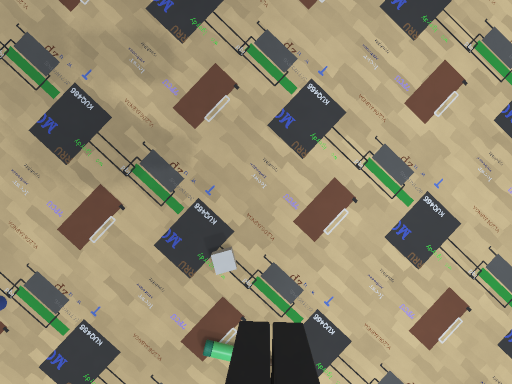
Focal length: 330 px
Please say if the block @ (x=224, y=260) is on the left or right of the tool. left
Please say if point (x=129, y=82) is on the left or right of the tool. left
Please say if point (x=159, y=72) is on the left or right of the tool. left
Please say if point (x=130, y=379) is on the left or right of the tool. left
